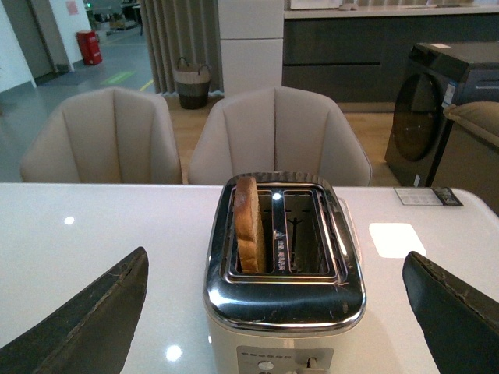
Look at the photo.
Query: alignment move for the toaster @ (284,269)? (in m) Number only. Positive means right and down.
Result: (+0.026, +0.148)
Query: how much to nudge the hand left or right for the bread @ (248,224)
(in m) Number only. Use signs: + is right.
Result: -0.010
Query: Looking down the gripper's axis, how far ahead of the tips is the toaster @ (284,269)? (in m) Number only.
Result: 0.148
Query: Robot, how far forward along the gripper's axis is the bread @ (248,224) from your fingertips? (in m) Number only.
Result: 0.181
